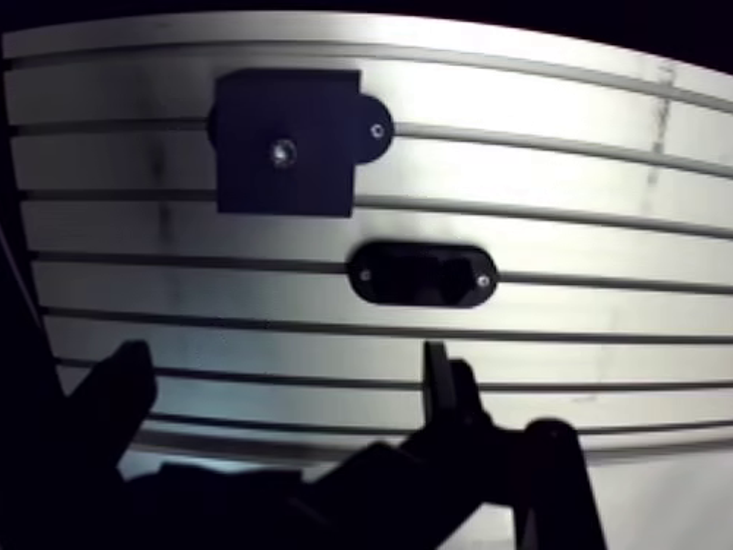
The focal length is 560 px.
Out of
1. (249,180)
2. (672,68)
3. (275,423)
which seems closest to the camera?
(249,180)

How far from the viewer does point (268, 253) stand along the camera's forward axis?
388mm

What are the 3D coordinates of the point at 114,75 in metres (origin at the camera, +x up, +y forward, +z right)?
(0.133, 0.330, -0.168)

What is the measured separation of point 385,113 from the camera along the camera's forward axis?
0.339 metres

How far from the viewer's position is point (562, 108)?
1.123 feet

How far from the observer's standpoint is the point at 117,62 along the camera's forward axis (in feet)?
1.071

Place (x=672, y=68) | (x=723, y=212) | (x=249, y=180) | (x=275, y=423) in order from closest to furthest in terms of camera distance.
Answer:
1. (x=249, y=180)
2. (x=672, y=68)
3. (x=723, y=212)
4. (x=275, y=423)

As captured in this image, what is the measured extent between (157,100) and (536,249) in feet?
0.920

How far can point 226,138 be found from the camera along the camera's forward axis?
28.1cm

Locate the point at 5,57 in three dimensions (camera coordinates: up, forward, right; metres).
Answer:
(0.157, 0.320, -0.260)

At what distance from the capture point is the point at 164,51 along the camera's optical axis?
330mm

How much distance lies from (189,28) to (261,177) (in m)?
0.123

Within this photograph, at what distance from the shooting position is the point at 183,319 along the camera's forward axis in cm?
41.6

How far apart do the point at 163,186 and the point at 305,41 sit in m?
0.137

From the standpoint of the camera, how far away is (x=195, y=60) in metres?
0.329

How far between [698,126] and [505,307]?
20.0cm

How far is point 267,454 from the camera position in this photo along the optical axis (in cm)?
46.6

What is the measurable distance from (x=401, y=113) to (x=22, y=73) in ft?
0.887

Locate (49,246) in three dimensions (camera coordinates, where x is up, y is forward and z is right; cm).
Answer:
(2.3, 38.2, -24.5)

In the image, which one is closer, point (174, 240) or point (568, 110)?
point (568, 110)

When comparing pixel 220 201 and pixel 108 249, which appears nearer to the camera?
pixel 220 201

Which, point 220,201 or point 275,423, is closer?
point 220,201

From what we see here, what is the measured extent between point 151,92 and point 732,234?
1.473ft
